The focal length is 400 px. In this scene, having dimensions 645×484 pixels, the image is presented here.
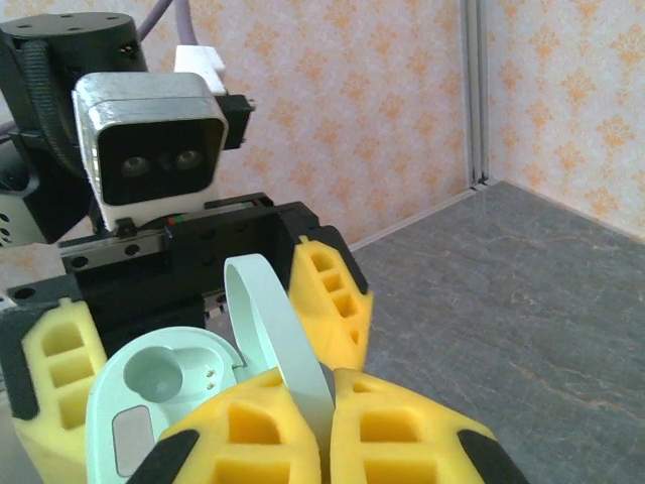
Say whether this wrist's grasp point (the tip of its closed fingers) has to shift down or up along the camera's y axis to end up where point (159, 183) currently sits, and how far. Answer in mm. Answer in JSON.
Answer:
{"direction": "up", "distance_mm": 56}

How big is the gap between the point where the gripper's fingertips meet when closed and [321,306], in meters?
0.072

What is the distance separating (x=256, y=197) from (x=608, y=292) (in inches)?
22.80

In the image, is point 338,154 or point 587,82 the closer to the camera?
point 587,82

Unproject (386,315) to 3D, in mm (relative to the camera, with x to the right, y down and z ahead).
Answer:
(97, 123, 637)

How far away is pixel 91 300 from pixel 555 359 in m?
0.537

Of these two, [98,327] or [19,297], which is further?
[98,327]

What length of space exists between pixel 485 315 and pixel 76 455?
0.571 metres

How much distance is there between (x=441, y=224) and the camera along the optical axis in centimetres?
79.3

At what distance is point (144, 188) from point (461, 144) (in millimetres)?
854

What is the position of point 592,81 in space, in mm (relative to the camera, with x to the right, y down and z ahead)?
(411, -244, 603)

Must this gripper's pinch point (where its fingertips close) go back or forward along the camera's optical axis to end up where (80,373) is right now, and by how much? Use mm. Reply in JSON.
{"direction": "forward", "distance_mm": 31}

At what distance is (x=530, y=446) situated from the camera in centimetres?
42.9

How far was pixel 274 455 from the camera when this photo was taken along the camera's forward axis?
5.8cm

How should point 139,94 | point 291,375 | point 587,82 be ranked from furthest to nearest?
point 587,82 → point 139,94 → point 291,375

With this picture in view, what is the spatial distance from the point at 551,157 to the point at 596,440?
502 millimetres

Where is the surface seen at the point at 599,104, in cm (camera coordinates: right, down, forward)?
(42.5, -20.9, 60.8)

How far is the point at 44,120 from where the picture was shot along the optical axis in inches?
7.18

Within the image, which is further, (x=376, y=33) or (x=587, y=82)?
(x=376, y=33)

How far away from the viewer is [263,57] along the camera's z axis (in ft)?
2.129

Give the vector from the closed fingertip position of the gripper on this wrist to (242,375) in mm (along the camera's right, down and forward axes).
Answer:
(-25, 6, 24)

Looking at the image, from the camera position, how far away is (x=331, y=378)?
0.270 ft

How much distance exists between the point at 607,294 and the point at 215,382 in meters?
0.627

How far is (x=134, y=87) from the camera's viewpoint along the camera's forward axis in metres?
0.123

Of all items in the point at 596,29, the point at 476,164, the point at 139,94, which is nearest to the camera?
the point at 139,94

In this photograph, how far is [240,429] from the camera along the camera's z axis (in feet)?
0.227

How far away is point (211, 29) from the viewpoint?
60.2 cm
